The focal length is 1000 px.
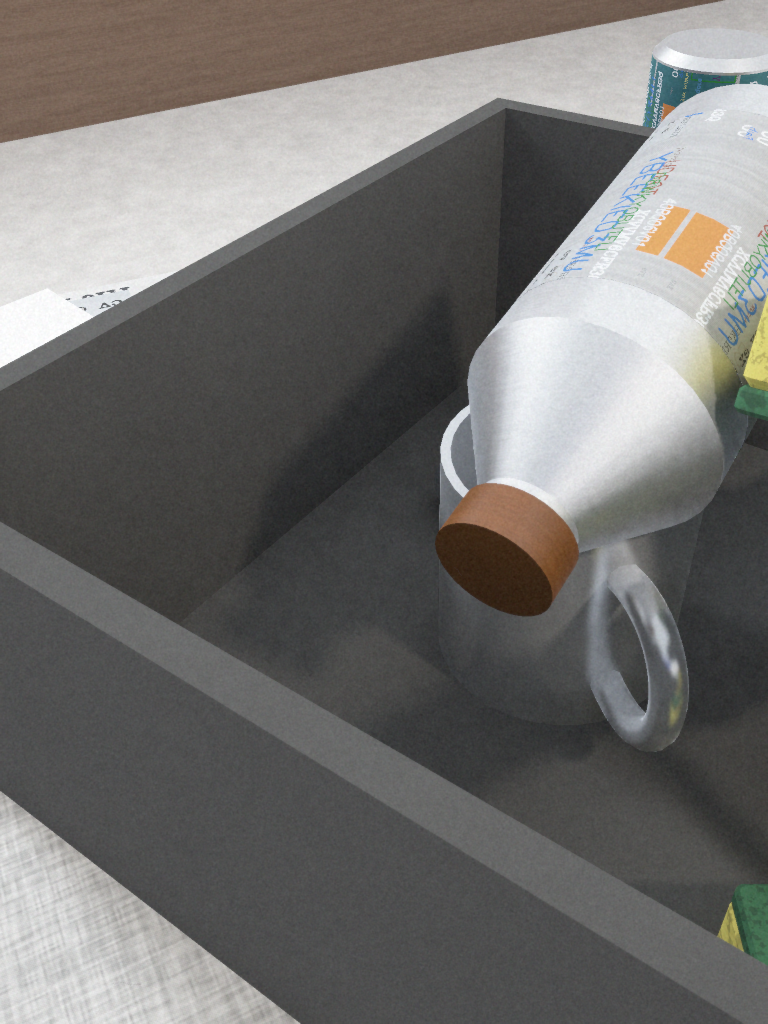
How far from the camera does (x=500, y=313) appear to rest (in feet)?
1.518

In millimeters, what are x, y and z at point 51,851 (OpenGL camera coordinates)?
(-95, -97, -287)

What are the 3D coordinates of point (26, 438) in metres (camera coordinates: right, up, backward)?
(-0.095, 0.019, -0.265)

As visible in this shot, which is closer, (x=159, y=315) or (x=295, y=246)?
(x=159, y=315)

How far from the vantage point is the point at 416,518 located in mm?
391

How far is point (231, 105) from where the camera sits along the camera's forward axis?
3.124m

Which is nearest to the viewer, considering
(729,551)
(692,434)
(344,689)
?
(692,434)

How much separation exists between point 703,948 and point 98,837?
0.177m

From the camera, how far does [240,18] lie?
10.037 ft

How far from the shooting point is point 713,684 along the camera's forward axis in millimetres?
324

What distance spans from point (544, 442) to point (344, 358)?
0.165 metres

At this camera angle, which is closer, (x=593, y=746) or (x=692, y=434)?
(x=692, y=434)

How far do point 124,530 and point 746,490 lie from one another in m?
0.242

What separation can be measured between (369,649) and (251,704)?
0.548 feet

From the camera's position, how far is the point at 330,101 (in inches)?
123.14

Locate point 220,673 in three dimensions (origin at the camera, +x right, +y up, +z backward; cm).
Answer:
(-2.9, -2.9, -17.9)

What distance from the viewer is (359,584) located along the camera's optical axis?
0.364 metres

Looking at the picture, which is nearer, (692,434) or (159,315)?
(692,434)

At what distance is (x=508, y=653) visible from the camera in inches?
11.80

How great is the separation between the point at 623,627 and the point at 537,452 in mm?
86

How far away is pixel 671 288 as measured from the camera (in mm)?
230

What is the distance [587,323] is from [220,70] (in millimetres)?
3233

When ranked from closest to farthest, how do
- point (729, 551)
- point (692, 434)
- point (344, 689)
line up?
point (692, 434) → point (344, 689) → point (729, 551)
